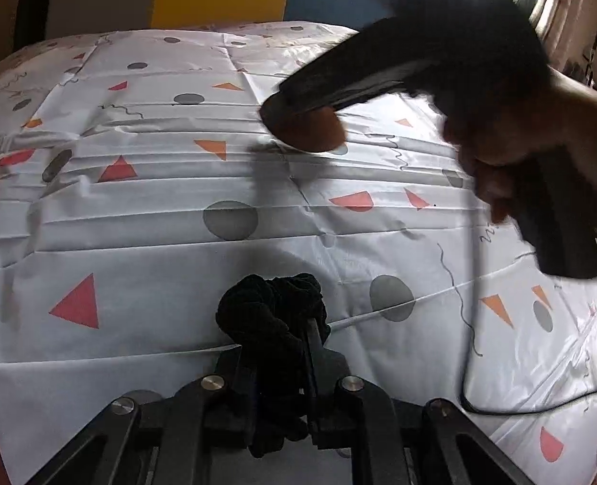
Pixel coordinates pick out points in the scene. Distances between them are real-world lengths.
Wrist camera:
Any idea how far the point at (302,319) is from the point at (358,313)? No need to be exact. Reply in plain English. Between the point at (302,319) and the point at (358,313), the distance is 41 mm.
The point at (129,114) closer than the point at (358,313)? Reply YES or NO. NO.
I'm trying to tell which is farther from the camera, the point at (318,4) or the point at (461,313). Reply in plain English. Of the point at (318,4) and the point at (461,313), the more distant from the viewpoint is the point at (318,4).
From where the camera stands, is the point at (181,20) or the point at (302,319) closer? Reply in plain English. Out of the point at (181,20) and the point at (302,319), closest to the camera is the point at (302,319).
